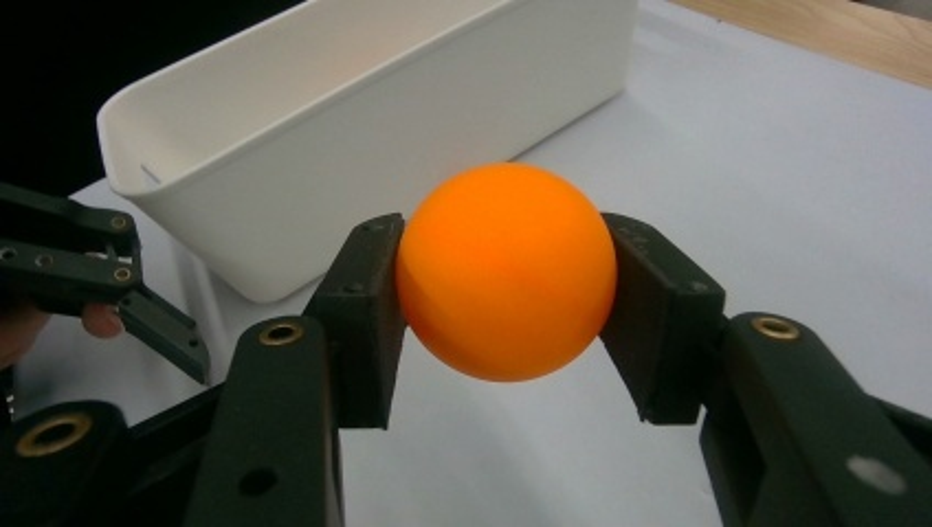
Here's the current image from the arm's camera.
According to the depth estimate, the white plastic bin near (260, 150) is 19.1 cm from the camera.
